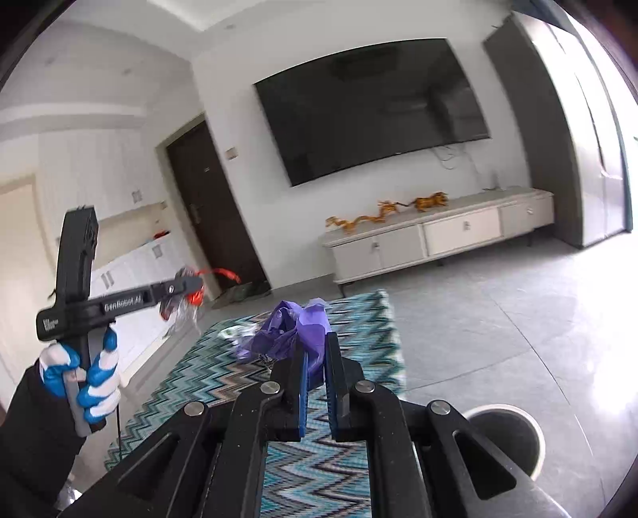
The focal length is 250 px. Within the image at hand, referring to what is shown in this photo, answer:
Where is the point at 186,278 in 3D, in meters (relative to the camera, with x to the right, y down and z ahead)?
(-0.131, 0.001, 0.226)

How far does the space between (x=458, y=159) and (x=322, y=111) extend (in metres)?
1.044

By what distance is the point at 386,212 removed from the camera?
1.584 m

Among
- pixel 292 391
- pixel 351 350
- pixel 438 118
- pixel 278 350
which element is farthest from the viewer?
pixel 438 118

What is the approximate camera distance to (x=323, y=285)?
191.7 centimetres

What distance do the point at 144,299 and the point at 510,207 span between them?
1877 millimetres

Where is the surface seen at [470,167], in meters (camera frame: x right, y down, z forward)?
(1.165, -0.831, 1.438)

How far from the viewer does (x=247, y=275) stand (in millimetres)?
2769

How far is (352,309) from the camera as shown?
56.5 centimetres

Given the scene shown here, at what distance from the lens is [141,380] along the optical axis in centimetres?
152.7

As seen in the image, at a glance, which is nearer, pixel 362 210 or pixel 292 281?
pixel 362 210

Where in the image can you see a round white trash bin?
[530, 429]

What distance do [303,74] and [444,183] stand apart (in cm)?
129.9

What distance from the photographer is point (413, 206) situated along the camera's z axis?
62.62 inches

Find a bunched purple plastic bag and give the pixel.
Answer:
(298, 327)

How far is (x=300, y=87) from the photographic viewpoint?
1.345 metres

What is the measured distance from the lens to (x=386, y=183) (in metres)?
1.600

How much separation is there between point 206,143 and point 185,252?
1.279 metres

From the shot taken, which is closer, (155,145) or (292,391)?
(292,391)
